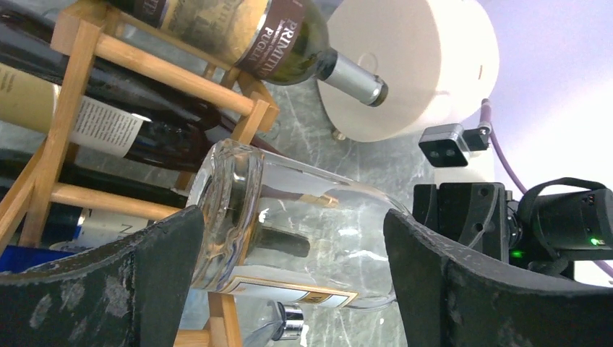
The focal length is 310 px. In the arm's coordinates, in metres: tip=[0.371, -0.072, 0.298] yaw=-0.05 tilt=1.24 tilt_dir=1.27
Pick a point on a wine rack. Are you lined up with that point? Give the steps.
Wine rack: at (90, 24)
Spot straight below the gripper: (278, 215)
Error right in the picture ≈ -0.095 m
Error up in the picture ≈ 0.092 m
Picture right, in the arm's axes = (cos(yaw), sin(yaw)) = (cos(-0.05), sin(-0.05)) = (0.999, -0.050)
Picture up, in the arm's axes = (-sin(yaw), cos(yaw)) = (0.050, 0.999)
Move = error right · picture right + error up · picture up = -0.095 · (0.999, -0.050) + 0.092 · (0.050, 0.999) = (-0.090, 0.097) m
Goal = tip + move = (0.371, -0.072) + (-0.090, 0.097) = (0.281, 0.025) m
Length of the move = √((-0.090)² + 0.097²) = 0.132 m
Lined up (within 0.02 m)? 0.132 ≥ 0.02, so no
